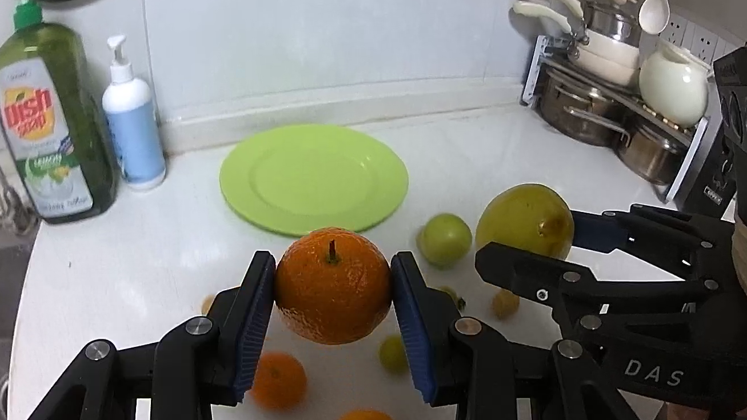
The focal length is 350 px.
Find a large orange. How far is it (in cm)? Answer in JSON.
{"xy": [333, 284], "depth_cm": 10.0}
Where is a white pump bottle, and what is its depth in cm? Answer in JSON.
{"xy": [133, 132], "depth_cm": 34.1}
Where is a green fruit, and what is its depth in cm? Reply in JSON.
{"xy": [443, 240], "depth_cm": 29.8}
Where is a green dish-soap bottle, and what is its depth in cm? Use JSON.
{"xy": [50, 126], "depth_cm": 26.3}
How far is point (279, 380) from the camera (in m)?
0.19
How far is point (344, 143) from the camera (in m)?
0.48
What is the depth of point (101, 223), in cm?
33.5
